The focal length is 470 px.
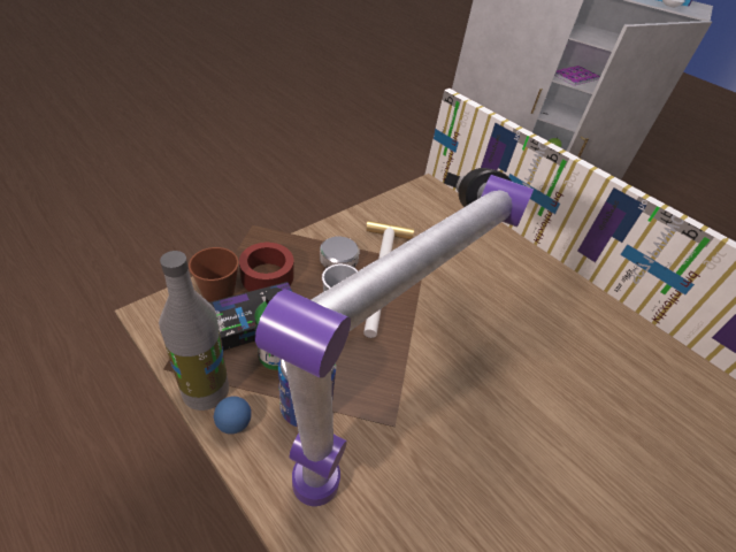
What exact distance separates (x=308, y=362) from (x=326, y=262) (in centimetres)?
65.8

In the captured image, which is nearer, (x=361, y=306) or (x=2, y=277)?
(x=361, y=306)

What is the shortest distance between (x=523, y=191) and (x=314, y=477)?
1.542 ft

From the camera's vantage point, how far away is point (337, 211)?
217.9 centimetres

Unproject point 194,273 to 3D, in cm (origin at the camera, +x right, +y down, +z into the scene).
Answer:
(-32.9, -0.5, 90.1)

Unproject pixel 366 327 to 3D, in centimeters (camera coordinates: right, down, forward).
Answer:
(-0.3, 9.7, 89.6)

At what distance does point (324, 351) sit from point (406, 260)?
0.466 ft

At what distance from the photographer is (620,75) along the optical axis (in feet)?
5.628

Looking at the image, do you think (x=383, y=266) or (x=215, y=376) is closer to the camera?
(x=383, y=266)

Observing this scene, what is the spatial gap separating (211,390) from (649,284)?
0.883 metres

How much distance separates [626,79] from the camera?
1.746 meters

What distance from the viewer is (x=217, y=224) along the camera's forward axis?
202.1 cm

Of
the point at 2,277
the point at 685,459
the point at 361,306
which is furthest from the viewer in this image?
the point at 2,277

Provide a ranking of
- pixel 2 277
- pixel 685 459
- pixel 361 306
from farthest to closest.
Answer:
pixel 2 277 > pixel 685 459 > pixel 361 306

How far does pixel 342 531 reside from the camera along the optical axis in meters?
0.663

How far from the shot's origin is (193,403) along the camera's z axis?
0.749 meters

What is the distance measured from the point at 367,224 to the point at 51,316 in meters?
1.205

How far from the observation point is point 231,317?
33.61 inches

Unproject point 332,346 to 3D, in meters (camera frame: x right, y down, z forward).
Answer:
(-0.027, 0.055, 0.368)

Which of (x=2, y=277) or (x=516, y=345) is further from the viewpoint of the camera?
(x=2, y=277)

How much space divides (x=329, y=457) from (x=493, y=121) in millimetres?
851

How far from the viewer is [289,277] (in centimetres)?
95.4

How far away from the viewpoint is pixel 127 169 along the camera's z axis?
7.289ft
